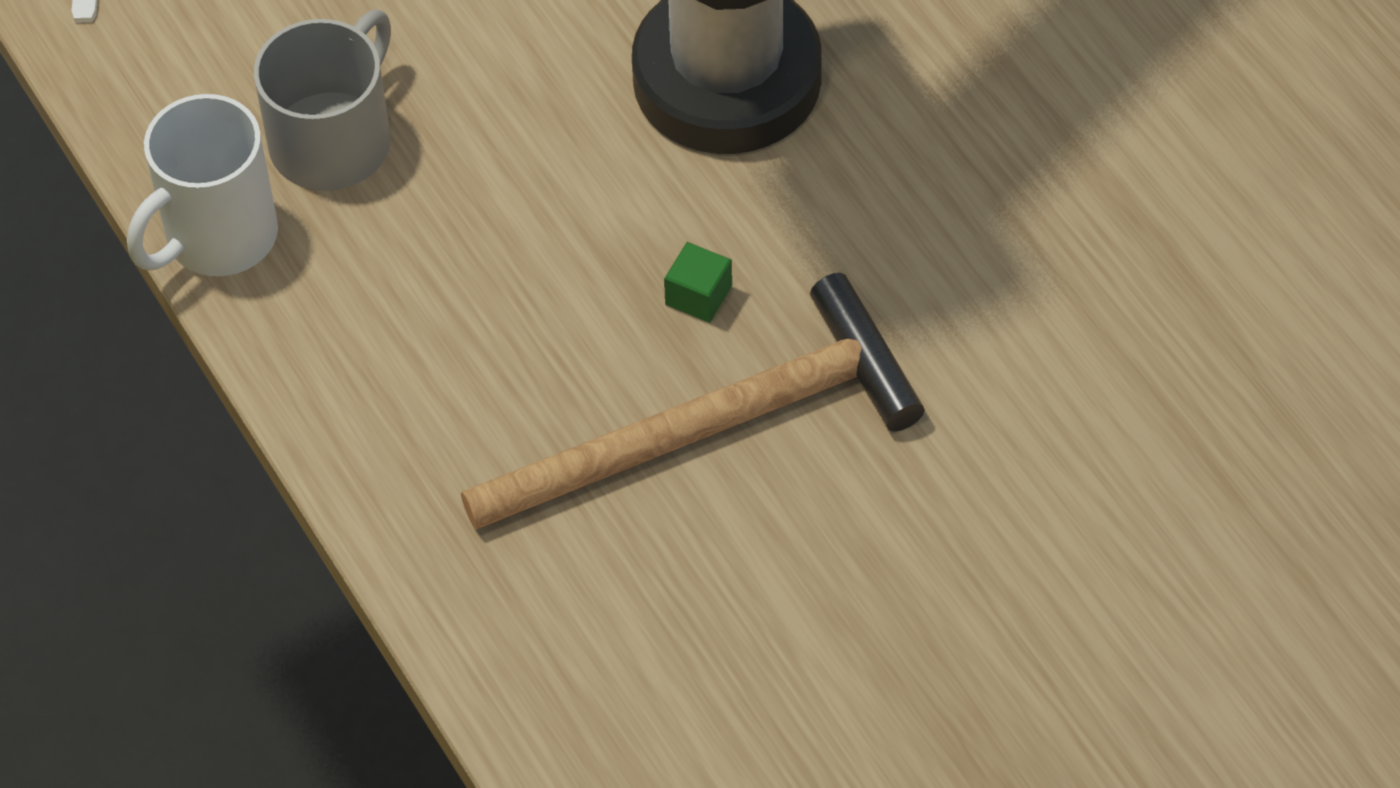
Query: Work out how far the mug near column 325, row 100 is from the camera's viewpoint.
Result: 2.41 metres
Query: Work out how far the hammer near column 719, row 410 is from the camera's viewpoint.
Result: 2.24 metres
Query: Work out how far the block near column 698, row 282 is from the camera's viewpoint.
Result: 2.29 metres
